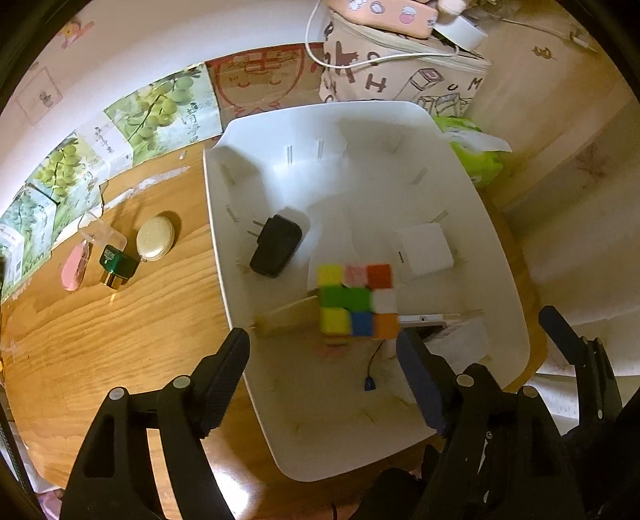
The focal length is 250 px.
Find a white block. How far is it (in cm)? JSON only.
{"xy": [424, 252], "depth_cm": 23.8}
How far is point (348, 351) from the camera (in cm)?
23.2
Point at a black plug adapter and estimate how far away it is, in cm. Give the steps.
Pixel: (276, 245)
Endpoints: (256, 272), (284, 217)
Size in pixels = √((284 − 256)² + (272 − 217)²) = 62 px
Actual size ≈ 6.0 cm
Depth = focal length × actual size ÷ size in pixels = 250 × 6.0 ÷ 62 = 24.2 cm
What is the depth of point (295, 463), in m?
0.141
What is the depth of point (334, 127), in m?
0.242
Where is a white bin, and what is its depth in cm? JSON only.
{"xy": [500, 256], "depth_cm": 18.7}
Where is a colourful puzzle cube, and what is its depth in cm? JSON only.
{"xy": [356, 301], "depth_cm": 17.7}
